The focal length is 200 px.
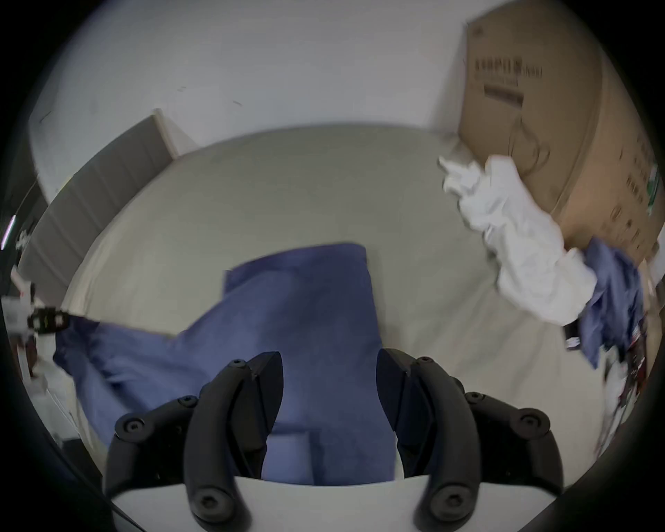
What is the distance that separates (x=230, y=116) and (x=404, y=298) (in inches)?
41.53

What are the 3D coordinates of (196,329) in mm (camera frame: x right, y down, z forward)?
(-144, 67, 169)

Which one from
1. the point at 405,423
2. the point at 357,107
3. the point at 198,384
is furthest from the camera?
the point at 357,107

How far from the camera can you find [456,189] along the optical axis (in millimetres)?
275

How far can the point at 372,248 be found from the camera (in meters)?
0.219

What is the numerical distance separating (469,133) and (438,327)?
0.650m

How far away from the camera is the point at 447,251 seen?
207mm

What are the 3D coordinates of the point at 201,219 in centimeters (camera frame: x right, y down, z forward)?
(-23.7, -8.6, 29.7)

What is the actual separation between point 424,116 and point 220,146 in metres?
0.809

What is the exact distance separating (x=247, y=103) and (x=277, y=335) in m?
0.965

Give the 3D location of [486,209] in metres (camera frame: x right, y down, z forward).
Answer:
(0.217, -0.081, 0.215)

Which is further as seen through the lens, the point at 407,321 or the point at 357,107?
the point at 357,107

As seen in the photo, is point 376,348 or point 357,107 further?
point 357,107

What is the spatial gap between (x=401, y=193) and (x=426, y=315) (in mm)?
198

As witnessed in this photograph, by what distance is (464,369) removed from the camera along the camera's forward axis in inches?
5.09

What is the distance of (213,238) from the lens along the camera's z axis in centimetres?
26.0

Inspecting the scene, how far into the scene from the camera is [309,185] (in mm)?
317

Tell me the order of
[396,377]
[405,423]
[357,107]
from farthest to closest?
[357,107] > [396,377] > [405,423]

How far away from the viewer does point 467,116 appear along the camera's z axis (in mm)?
425

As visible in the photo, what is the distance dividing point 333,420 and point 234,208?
32.8 cm

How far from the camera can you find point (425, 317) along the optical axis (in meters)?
0.164

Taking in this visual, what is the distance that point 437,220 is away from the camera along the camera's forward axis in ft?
0.788

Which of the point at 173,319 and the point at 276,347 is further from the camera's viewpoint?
the point at 173,319
